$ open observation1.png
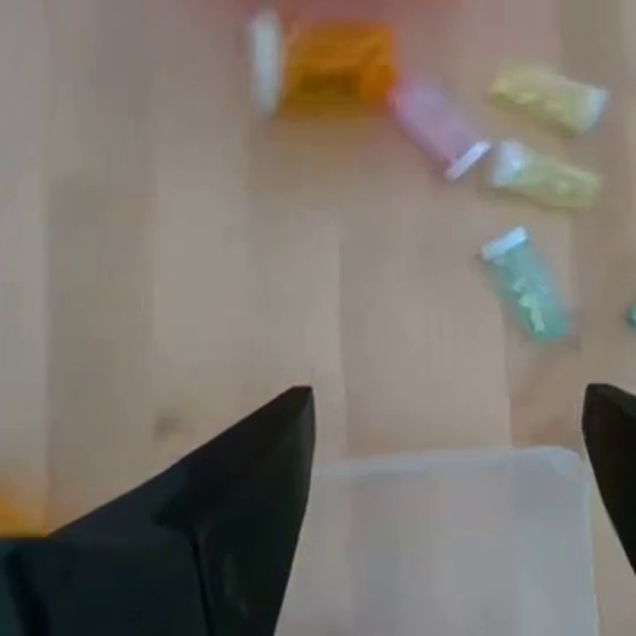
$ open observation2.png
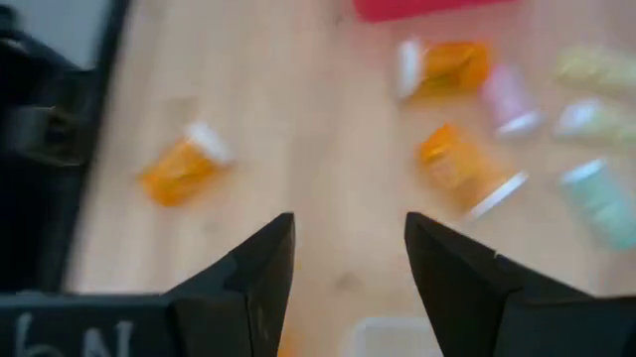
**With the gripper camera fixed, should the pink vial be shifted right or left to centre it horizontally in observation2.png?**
left

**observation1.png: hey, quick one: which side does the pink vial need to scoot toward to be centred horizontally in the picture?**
left

